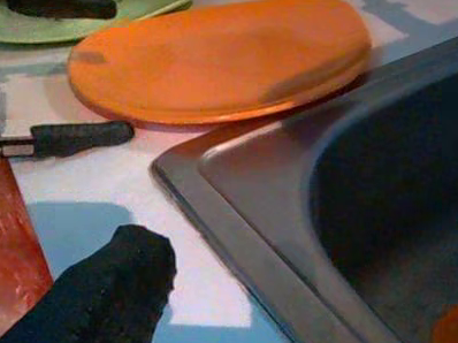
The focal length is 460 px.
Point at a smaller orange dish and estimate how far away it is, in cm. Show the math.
Location: (239, 61)
Endpoints: (73, 85), (370, 42)
Size in the image = √((370 - 73)² + (85 - 42)²) = 300 px
Real size ≈ 22.2 cm
Distance from the camera = focal length · real size / size in the image = 460 · 22.2 / 300 = 34.0 cm
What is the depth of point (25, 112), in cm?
33.9
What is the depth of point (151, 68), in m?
0.362
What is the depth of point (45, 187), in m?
0.268
